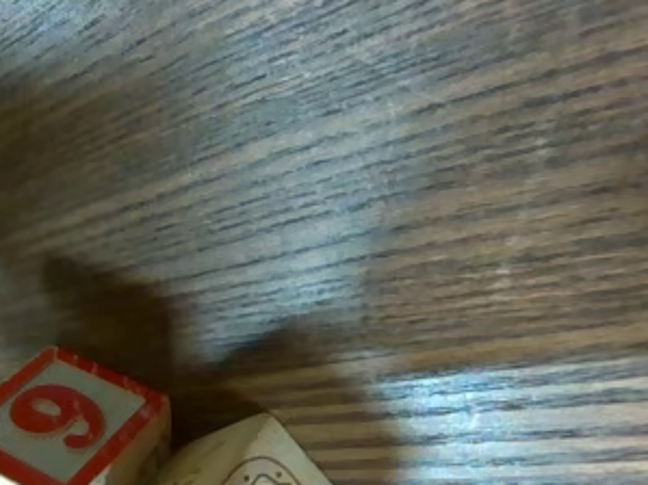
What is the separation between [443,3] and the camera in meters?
0.076

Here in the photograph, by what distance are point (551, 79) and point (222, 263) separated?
52mm

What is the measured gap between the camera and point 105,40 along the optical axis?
0.095m

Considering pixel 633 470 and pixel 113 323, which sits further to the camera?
pixel 113 323

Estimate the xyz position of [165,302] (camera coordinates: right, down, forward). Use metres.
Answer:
(-0.026, 0.010, 0.114)

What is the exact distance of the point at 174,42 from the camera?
0.297 feet

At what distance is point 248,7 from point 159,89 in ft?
0.061

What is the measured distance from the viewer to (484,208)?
0.084m

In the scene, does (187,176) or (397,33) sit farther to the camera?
(187,176)

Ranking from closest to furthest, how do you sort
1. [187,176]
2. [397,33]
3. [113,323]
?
1. [397,33]
2. [187,176]
3. [113,323]

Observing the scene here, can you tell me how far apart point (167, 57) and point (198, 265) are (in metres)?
0.032

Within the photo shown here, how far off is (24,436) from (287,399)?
4.5 cm

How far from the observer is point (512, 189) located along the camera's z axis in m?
0.082

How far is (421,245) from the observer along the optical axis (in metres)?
0.090

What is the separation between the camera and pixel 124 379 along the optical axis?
127 millimetres

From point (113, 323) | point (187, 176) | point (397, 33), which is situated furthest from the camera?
point (113, 323)

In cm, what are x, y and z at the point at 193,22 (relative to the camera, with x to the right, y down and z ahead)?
(-1.6, -2.8, 8.8)

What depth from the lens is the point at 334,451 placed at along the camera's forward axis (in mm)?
114

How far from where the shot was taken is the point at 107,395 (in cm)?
12.3

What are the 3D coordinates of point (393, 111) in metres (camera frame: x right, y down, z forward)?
(0.008, -0.015, 0.083)

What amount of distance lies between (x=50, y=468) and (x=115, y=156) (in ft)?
0.169

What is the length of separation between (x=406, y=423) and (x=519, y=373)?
0.020 m

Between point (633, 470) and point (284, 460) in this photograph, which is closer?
point (633, 470)
